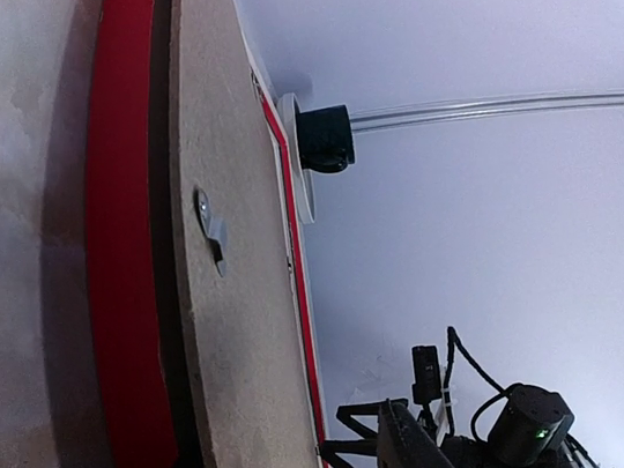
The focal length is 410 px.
In this image, the depth of point (138, 435) is roughly 87 mm.
Relative to the camera, point (394, 275) sits at a depth of 732 mm.
From where the picture was taken, point (351, 274) is about 741 mm away.
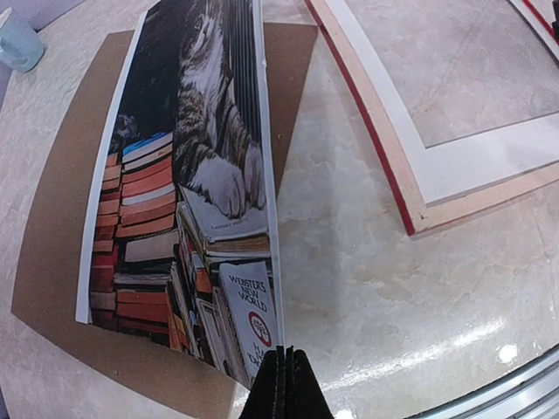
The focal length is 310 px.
In this image, the depth of point (435, 398) is roughly 198 mm.
Relative to the camera, point (110, 239) sits at a depth of 241 mm.
From where the picture was taken, point (422, 218) is about 217 mm away.
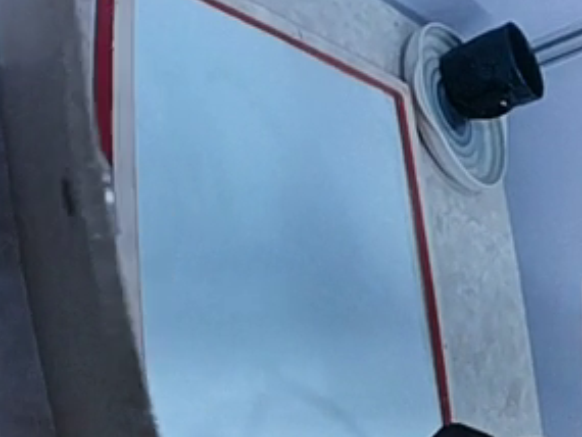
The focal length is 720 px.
In this image, the depth of point (258, 13) is roughly 535 mm.
Relative to the camera, point (405, 190) sits at a depth of 641 mm.
From where the picture was taken, point (213, 301) is about 432 mm away.
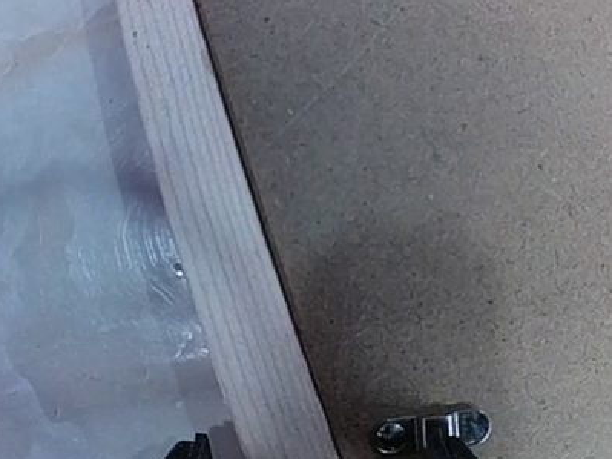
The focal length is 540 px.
In this image, the depth of point (494, 381) is roughly 104 mm.
Relative to the camera, point (338, 26) sits at a depth of 110 mm.
From where the picture was taken, point (121, 317) is about 114 mm away.
